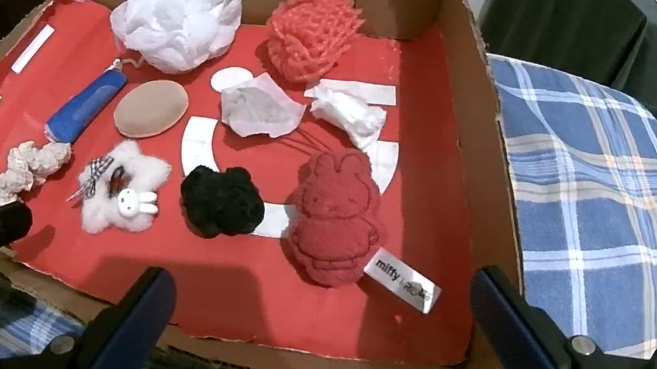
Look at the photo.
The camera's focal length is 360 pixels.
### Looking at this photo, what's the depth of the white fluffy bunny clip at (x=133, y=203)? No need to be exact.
That's 7 inches.

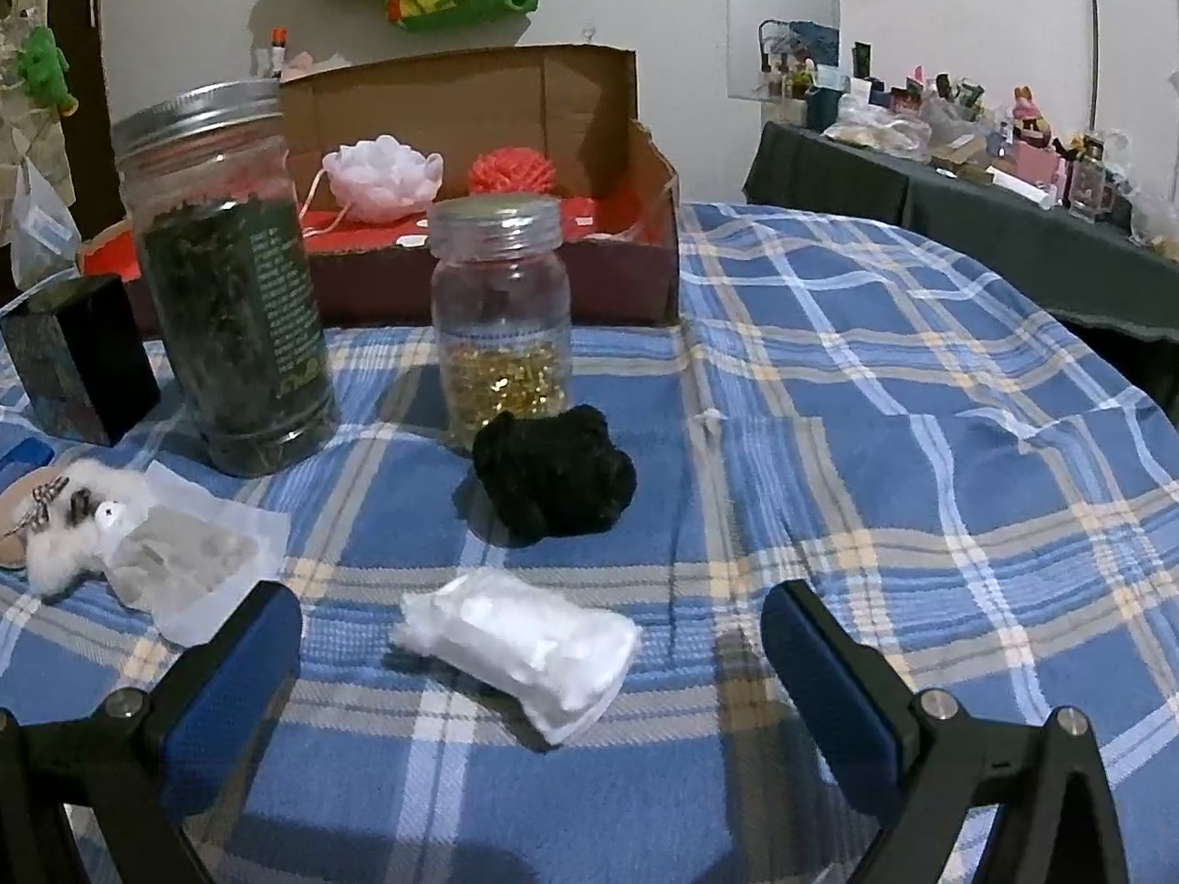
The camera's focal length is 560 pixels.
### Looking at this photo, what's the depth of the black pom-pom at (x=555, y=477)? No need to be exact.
That's 6 inches.

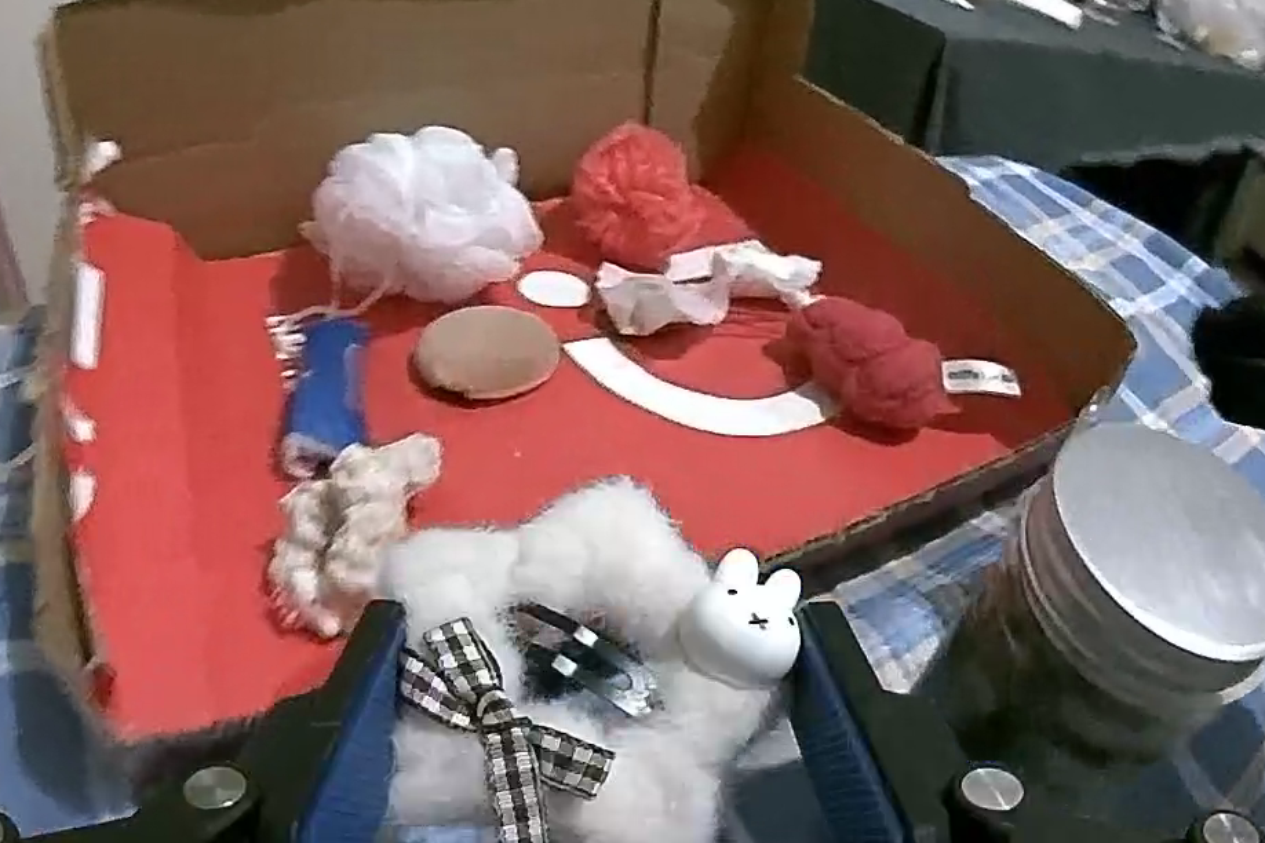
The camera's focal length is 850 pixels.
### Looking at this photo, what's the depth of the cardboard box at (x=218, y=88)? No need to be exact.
That's 13 inches.

